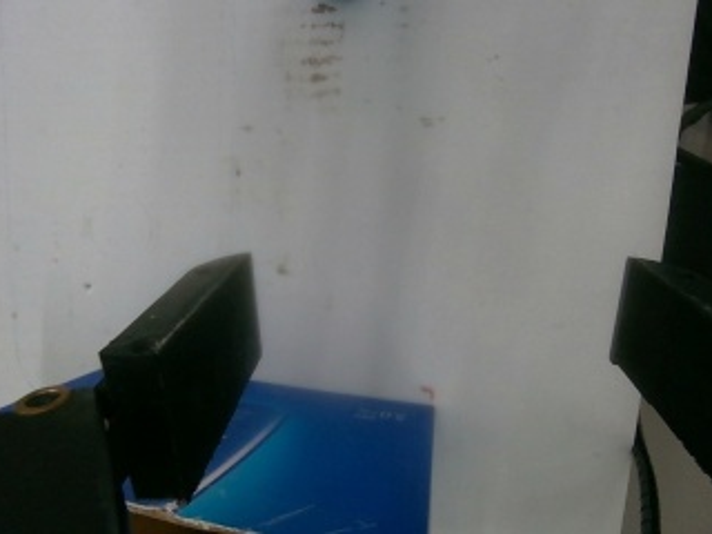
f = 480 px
camera to the point at [535, 52] distance pls
(in inches) -> approx. 12.1 in
camera to the point at [661, 339] distance pls
(in inches) -> approx. 3.3 in
camera to the point at [105, 152] distance pls
(in inches) -> approx. 14.4 in
camera to the point at [252, 428] distance pls
(in inches) -> approx. 11.8 in
